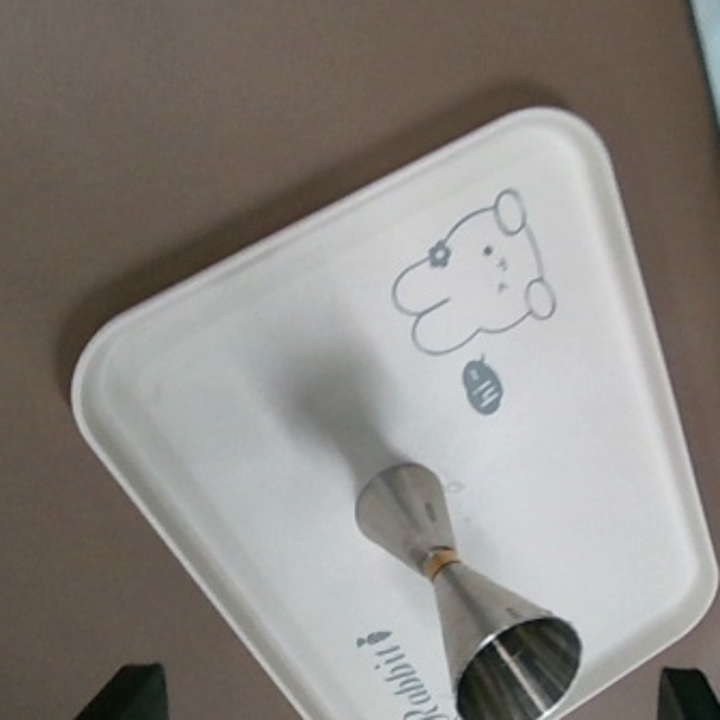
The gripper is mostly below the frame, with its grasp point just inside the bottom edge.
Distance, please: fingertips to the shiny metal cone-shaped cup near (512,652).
The gap from the gripper tips to the shiny metal cone-shaped cup near (512,652) is around 0.110 meters.
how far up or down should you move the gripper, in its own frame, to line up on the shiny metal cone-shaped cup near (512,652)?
In the gripper's frame, the vertical correction needed to align with the shiny metal cone-shaped cup near (512,652) is 0.028 meters down.
